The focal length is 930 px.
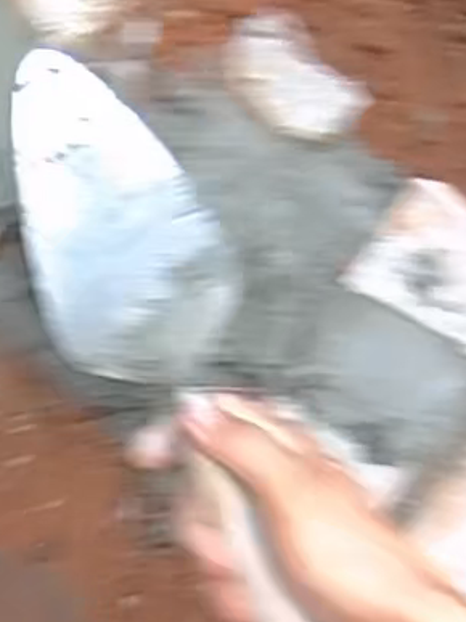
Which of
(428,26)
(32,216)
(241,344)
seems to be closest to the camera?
(32,216)

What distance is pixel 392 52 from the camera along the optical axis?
2.120ft

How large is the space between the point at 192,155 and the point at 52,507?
0.24 m

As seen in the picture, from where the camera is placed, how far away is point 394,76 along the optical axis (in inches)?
25.65

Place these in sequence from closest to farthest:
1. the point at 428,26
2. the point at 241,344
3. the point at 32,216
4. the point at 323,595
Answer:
the point at 323,595 < the point at 32,216 < the point at 241,344 < the point at 428,26

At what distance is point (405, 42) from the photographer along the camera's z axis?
2.102ft

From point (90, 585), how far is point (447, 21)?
1.399ft

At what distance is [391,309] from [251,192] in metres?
0.11

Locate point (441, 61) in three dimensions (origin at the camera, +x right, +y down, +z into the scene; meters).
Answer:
(0.134, -0.161, 0.636)

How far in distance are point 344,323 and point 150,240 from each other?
0.16 m

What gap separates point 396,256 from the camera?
23.91 inches

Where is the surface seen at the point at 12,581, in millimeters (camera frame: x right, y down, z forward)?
(-140, 172, 575)

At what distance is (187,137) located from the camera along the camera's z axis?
1.898ft

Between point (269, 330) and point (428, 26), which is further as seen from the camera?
point (428, 26)

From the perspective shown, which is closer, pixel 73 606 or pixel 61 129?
pixel 61 129

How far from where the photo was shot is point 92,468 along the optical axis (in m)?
0.58

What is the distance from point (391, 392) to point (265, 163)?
163 mm

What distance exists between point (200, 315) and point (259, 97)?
209 millimetres

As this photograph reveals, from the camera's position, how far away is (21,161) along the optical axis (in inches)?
17.90

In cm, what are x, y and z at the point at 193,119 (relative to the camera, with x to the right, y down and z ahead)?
(-2.5, -11.8, 59.5)

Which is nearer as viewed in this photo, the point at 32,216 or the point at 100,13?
the point at 32,216

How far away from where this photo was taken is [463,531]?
59.0cm

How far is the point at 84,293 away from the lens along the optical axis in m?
0.45
